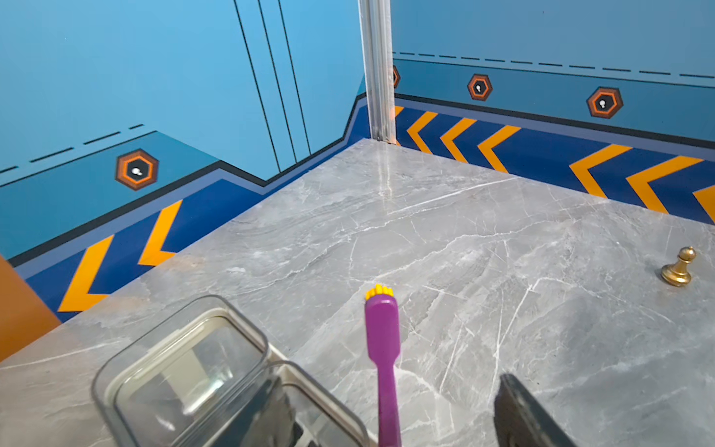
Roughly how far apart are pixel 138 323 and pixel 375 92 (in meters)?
0.55

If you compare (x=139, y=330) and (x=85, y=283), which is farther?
(x=85, y=283)

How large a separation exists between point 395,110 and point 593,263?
0.49 meters

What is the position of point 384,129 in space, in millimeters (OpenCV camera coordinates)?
(63, -200, 730)

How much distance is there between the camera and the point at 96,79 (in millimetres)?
371

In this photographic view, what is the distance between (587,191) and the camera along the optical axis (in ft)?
1.73

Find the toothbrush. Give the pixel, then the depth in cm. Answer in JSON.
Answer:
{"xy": [383, 356], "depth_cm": 12.4}

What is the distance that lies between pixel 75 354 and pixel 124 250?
0.395 ft

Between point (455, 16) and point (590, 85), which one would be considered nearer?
point (590, 85)

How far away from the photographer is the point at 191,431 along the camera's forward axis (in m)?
0.18

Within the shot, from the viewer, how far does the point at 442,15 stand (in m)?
0.55

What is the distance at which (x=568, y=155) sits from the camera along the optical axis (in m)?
0.52

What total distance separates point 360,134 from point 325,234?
1.087 feet

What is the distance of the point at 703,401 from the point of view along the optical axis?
0.783ft

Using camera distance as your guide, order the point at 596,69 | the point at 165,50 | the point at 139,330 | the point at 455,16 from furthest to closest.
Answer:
the point at 455,16 > the point at 596,69 > the point at 165,50 > the point at 139,330

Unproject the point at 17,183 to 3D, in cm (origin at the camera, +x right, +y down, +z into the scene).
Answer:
(-32.4, -3.8, 35.4)

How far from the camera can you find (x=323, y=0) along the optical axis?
0.55m

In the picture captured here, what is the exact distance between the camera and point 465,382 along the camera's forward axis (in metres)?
0.28
